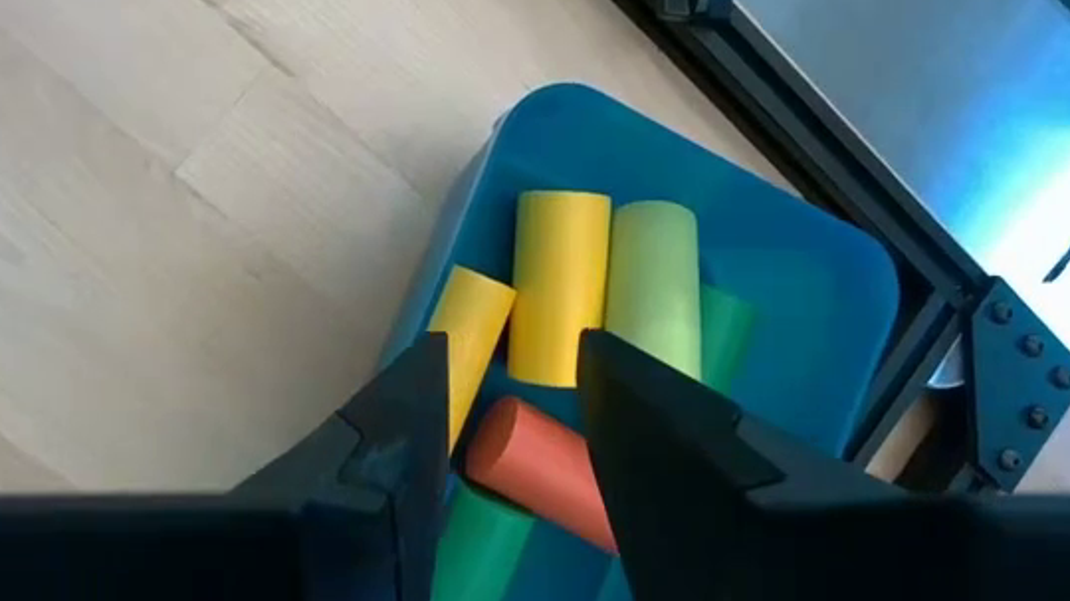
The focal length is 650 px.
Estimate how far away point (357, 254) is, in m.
0.216
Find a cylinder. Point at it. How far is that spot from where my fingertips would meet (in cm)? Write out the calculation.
Where the fingertips would meet: at (505, 365), depth ≈ 10.9 cm
Cylinder: at (561, 217), depth ≈ 20.3 cm
Ahead = object depth − fingertip depth = 20.3 − 10.9 = 9.4 cm
Right of the fingertips ≈ 2.7 cm
Down from the fingertips ≈ -3.1 cm
Distance = √(ahead² + right² + down²) = √(9.4² + 2.7² + (-3.1)²) = 10.3 cm
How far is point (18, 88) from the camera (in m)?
0.193
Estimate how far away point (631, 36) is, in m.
0.235
